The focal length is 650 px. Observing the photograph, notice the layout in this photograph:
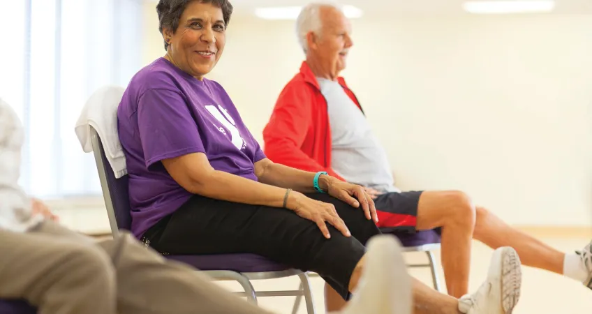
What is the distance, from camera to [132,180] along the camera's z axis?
162 centimetres

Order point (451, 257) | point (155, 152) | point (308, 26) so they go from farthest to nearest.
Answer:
1. point (308, 26)
2. point (451, 257)
3. point (155, 152)

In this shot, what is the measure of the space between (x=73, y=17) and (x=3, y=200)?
5077 mm

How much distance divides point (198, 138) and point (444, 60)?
6.76 m

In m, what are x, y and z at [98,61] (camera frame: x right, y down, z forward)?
(-1.89, -0.92, 6.25)

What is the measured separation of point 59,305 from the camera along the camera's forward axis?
808 mm

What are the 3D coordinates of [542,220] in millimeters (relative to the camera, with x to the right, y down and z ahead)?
(2897, 752, 7695)

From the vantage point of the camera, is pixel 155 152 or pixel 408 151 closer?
pixel 155 152

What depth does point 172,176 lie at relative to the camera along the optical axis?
1.55 meters

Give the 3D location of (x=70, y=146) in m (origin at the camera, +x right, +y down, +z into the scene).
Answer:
(-2.02, -0.09, 5.84)

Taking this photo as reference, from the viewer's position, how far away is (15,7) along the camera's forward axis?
489cm

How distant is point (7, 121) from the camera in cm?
117

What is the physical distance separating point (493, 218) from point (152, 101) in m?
1.27

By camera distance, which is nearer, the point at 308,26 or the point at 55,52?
the point at 308,26

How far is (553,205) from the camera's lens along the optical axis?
7664 mm

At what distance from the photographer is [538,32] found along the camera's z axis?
7789 millimetres

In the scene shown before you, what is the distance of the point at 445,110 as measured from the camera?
7.86m

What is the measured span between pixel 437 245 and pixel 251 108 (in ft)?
20.2

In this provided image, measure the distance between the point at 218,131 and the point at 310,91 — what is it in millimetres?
852

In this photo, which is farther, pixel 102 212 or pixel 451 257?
pixel 102 212

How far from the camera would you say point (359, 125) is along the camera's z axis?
2510 mm

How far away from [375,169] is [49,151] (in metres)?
3.86

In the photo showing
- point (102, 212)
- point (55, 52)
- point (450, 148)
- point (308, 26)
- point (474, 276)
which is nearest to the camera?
point (308, 26)
